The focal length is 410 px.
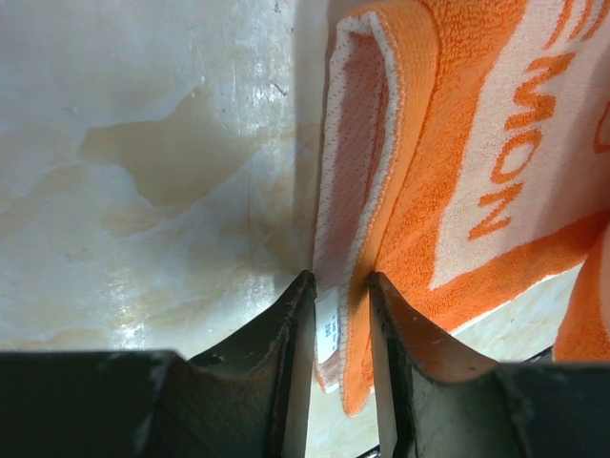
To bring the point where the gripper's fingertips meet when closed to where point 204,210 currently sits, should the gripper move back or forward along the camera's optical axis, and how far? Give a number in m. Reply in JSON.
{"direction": "back", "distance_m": 0.028}

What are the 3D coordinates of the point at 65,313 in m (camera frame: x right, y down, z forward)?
(-0.065, 0.023, 0.118)

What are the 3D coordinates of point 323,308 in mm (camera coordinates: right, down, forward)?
(7, 28, 145)

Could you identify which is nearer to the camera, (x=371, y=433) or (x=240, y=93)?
(x=240, y=93)

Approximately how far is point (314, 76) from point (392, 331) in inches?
2.77

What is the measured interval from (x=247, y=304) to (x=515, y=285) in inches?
6.34

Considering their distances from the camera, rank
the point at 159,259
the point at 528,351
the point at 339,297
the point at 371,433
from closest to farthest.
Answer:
the point at 159,259 → the point at 339,297 → the point at 371,433 → the point at 528,351

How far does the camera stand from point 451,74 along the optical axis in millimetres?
112

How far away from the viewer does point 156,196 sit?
0.111m

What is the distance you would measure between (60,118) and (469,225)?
14.8cm

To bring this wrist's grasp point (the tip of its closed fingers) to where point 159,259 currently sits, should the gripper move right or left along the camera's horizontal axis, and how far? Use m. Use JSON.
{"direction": "left", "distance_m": 0.055}

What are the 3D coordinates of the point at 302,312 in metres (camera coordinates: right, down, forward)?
(0.000, 0.024, 0.117)

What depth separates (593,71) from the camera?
153 mm

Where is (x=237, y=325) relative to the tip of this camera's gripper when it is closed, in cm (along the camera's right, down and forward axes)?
(-3.8, 1.6, 0.4)

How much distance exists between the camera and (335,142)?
11.7 cm

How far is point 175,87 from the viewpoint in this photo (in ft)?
0.323

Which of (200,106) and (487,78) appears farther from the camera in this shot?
(487,78)

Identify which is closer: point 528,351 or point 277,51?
point 277,51

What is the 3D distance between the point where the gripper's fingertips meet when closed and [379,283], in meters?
0.021

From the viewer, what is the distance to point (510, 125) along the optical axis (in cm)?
14.7

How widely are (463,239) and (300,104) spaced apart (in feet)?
0.328

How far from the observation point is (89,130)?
0.096 m

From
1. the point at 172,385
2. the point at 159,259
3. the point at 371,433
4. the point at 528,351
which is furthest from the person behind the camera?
the point at 528,351

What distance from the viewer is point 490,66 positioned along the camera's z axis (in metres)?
0.122

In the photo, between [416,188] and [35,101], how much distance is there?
10.4 centimetres

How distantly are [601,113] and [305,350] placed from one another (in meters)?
0.168

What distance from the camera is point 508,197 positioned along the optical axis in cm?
17.5
